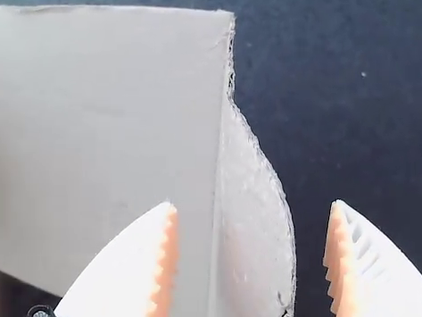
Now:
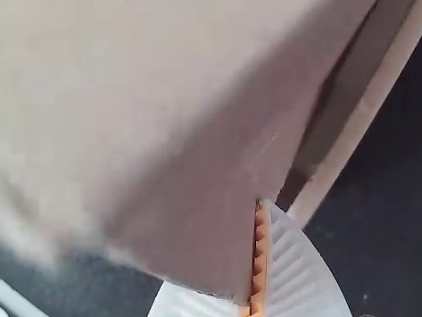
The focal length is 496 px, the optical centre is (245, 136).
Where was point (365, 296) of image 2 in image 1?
out of view
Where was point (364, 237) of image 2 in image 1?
out of view
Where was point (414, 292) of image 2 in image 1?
out of view
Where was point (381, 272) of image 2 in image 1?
out of view
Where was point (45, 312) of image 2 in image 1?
out of view
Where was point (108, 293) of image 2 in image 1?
out of view
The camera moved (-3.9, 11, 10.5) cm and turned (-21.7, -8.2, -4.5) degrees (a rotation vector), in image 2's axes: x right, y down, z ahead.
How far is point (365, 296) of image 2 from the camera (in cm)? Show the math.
Match in image 1: out of view, so can't triangulate
Estimated depth ≈ 22.2 cm
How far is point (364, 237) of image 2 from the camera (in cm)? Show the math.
Match in image 1: out of view, so can't triangulate
Estimated depth ≈ 21.8 cm
